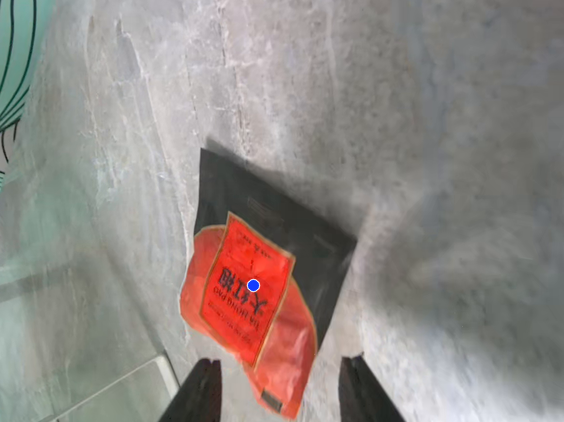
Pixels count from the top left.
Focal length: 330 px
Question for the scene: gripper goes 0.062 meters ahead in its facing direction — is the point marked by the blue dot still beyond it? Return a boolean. false
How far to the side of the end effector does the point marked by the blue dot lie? left: 0.009 meters
